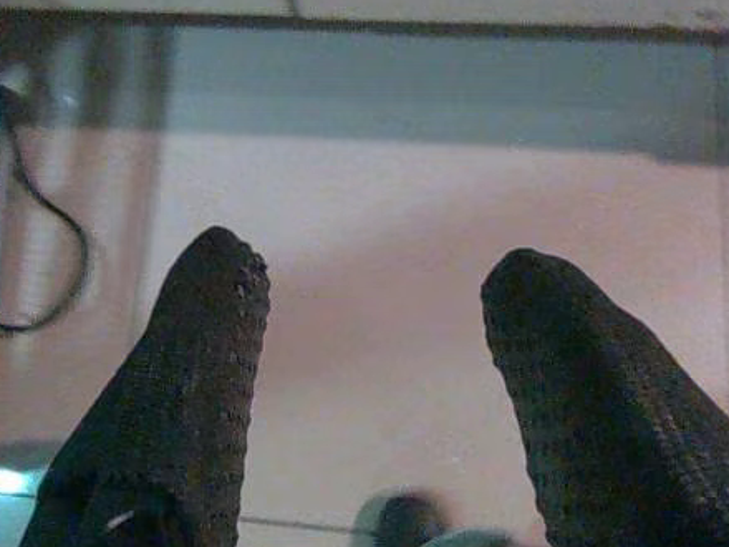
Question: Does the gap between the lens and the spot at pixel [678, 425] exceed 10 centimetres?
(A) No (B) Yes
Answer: A

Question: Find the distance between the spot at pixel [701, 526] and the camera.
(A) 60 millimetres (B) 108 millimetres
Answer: A

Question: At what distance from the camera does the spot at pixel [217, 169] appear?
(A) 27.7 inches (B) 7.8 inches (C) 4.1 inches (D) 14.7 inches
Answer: A

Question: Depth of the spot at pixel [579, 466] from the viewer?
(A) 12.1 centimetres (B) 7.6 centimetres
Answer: B

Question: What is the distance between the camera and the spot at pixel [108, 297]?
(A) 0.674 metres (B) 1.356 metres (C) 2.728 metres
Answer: A

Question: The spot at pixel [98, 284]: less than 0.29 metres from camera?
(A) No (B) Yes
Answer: A

